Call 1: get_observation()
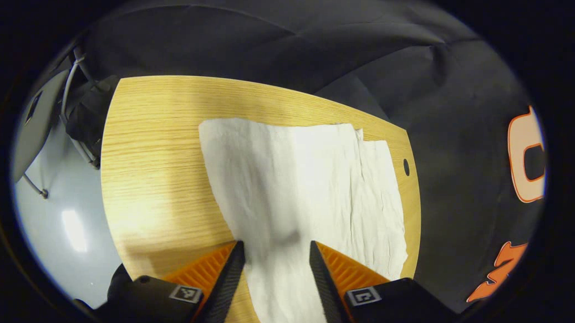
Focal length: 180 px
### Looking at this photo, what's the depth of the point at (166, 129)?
approximately 12.7cm

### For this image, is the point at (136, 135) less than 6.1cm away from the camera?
no

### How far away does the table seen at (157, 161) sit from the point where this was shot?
approximately 11.7cm

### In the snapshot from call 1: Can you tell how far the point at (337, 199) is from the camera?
approximately 22.8cm

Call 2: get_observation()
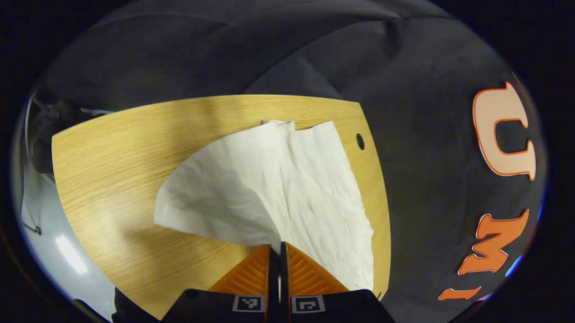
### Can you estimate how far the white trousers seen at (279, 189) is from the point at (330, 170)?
approximately 14.7cm

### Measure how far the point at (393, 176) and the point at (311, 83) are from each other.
approximately 48.1cm

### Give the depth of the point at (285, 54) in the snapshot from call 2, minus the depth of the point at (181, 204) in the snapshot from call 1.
34.1cm

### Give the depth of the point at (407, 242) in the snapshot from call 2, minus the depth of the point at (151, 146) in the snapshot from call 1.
43.1cm

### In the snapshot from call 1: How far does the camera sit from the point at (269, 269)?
approximately 14.5cm

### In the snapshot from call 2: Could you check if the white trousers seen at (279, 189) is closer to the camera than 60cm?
yes

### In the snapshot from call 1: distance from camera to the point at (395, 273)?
approximately 30.9cm

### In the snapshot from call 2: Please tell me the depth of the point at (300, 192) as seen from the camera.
approximately 28.5cm

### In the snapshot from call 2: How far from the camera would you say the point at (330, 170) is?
approximately 35.6cm

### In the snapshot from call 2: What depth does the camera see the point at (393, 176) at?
approximately 56.7cm

